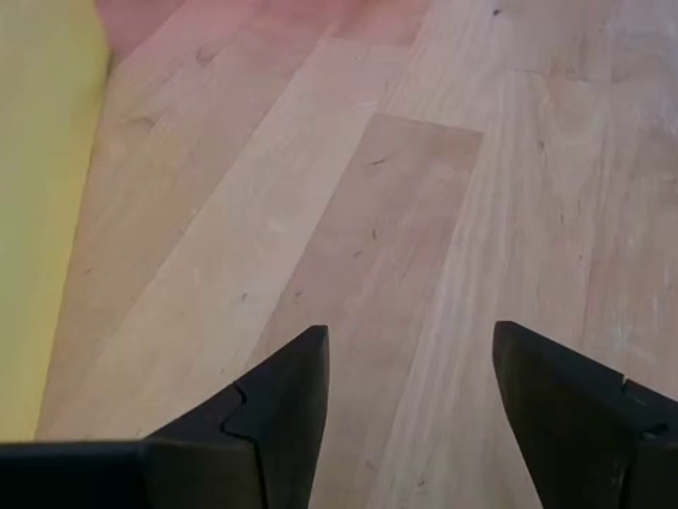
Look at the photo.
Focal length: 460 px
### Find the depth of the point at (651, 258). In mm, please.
Depth: 145 mm.

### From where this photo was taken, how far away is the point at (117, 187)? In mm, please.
The depth is 194 mm.

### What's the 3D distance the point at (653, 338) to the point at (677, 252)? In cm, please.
About 3.6 cm, straight-line.

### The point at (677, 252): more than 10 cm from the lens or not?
yes

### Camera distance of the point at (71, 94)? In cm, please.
Approximately 19.7 cm.

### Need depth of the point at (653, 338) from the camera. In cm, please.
It's about 13.0 cm away.

